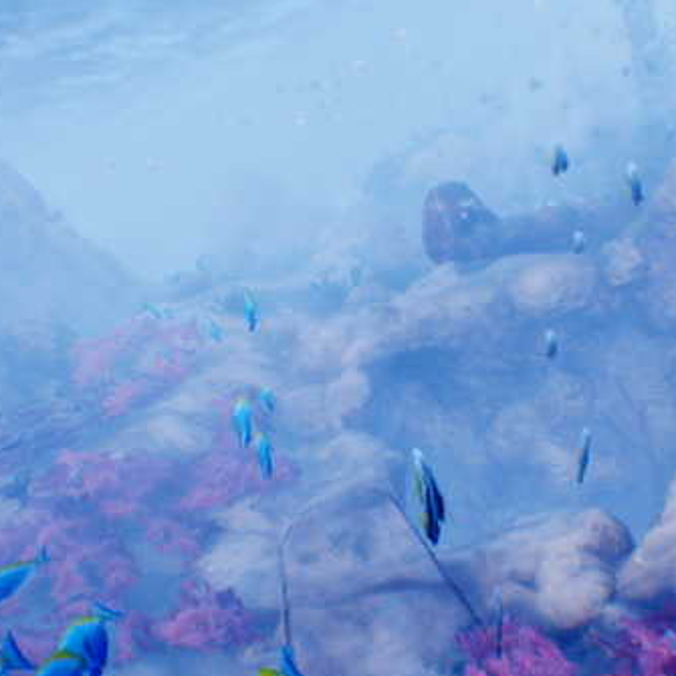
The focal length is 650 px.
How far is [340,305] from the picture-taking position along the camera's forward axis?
850 inches

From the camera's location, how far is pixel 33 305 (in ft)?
88.2

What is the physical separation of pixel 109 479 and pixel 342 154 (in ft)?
153

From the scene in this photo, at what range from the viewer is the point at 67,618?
9654mm

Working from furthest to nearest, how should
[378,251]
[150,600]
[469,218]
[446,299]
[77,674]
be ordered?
[378,251] → [446,299] → [469,218] → [150,600] → [77,674]

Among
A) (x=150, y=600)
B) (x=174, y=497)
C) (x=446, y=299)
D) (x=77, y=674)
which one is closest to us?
(x=77, y=674)

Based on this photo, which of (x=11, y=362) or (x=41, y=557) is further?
(x=11, y=362)

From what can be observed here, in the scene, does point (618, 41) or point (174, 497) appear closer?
point (174, 497)

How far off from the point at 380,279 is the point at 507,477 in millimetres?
8549

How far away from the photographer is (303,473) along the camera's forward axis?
14.5 m

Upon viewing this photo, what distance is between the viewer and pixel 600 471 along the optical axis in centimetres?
1550

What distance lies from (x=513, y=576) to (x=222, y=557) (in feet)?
18.3

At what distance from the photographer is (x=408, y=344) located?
17.0 m

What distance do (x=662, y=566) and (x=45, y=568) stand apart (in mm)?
9182

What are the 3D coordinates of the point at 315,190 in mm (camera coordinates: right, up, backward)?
(-1898, 12380, -56490)

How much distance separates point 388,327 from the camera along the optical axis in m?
17.3

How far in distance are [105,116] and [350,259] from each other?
29.3 m

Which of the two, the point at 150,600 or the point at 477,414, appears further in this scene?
the point at 477,414

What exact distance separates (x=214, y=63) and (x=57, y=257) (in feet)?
78.5

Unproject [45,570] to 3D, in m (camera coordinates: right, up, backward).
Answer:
(-4.81, -3.85, -10.38)

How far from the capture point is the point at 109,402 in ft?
50.2

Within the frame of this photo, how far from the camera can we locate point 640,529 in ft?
53.9

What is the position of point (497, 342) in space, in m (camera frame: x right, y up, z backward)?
(4.26, -0.18, -17.25)
